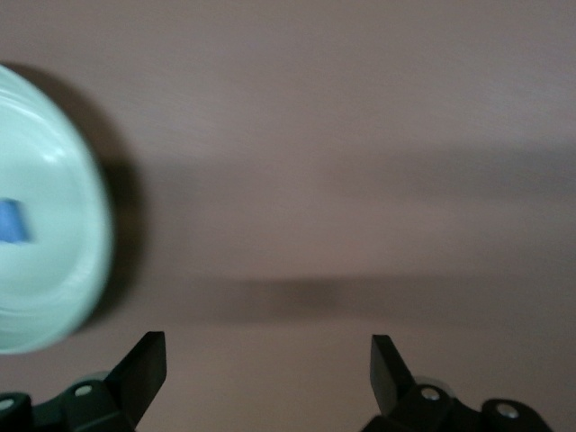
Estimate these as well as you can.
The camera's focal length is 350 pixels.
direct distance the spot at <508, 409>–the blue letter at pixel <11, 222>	30 centimeters.
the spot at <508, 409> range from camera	9 centimeters.
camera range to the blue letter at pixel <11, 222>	24 centimeters.
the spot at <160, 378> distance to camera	15 centimeters.
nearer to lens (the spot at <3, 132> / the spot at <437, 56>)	The spot at <437, 56>.
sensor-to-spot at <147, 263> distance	24 centimeters.
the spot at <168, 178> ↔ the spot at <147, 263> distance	6 centimeters.
